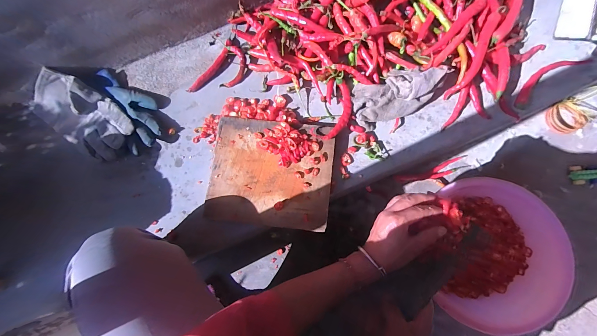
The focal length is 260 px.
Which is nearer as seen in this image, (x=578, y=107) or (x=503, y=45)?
(x=503, y=45)

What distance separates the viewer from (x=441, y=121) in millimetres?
557

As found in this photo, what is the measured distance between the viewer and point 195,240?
1.706 ft

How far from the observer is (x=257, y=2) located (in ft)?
1.999

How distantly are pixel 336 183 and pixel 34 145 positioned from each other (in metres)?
0.692

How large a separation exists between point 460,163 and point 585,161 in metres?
0.339

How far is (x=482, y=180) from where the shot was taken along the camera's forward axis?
661mm

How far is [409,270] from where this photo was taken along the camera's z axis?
39.0cm

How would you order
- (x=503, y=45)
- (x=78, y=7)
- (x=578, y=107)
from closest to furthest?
(x=78, y=7)
(x=503, y=45)
(x=578, y=107)

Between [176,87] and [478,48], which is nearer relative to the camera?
[478,48]

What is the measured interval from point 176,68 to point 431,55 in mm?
560

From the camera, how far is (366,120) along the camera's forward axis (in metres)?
0.543

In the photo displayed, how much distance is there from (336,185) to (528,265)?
547 mm

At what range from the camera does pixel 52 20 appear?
0.497m

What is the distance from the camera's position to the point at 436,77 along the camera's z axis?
19.87 inches

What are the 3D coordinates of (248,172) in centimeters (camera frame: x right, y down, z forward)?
(-10.0, 0.9, 52.6)

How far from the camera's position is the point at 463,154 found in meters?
0.791

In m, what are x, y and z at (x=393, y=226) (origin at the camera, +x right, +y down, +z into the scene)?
(0.134, 0.082, 0.371)

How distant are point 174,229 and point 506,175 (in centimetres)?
88.6

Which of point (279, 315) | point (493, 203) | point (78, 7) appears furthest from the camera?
point (493, 203)

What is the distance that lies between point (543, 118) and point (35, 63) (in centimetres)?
128.4

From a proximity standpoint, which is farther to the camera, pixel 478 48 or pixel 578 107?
pixel 578 107

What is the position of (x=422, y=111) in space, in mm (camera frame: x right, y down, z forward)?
(264, -121, 566)
